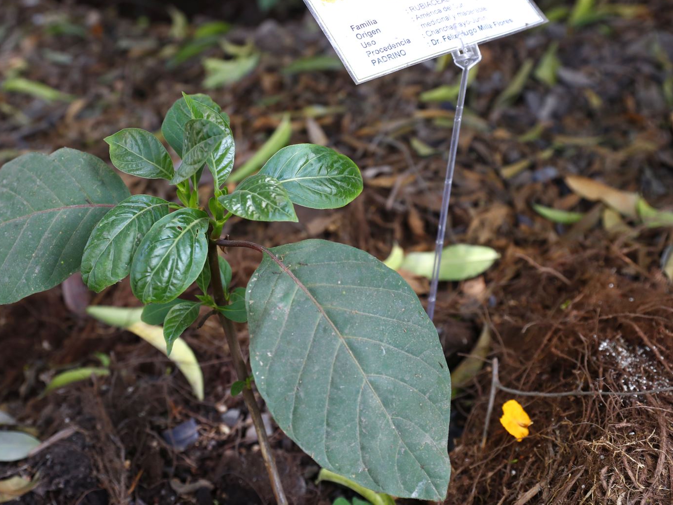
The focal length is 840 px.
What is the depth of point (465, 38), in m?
0.472
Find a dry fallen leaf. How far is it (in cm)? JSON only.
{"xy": [604, 194], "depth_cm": 67.2}
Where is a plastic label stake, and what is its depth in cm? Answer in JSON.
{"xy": [462, 62], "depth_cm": 48.1}
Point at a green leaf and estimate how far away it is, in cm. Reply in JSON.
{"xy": [351, 366], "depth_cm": 39.8}
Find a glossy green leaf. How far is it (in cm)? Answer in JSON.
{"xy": [27, 227], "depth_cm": 44.2}
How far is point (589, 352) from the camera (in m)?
0.495
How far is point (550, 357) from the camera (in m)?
0.519
